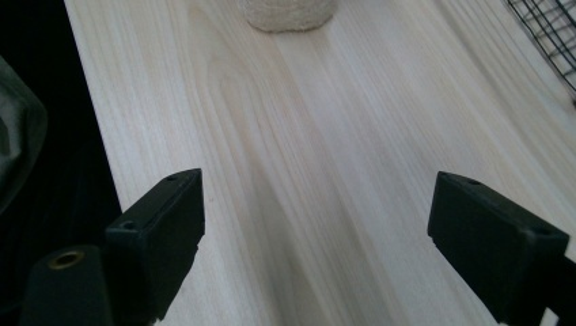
**Question:** What is the depth value of the spot at pixel (234,42)?
**Answer:** About 170mm.

**Question:** What is the depth value of the spot at pixel (408,201)?
**Answer:** About 147mm.

**Question:** How far back from the lens is the spot at pixel (292,198)?
**Answer:** About 147mm.

**Question:** Let me know the depth of the spot at pixel (188,103).
**Answer:** About 160mm.

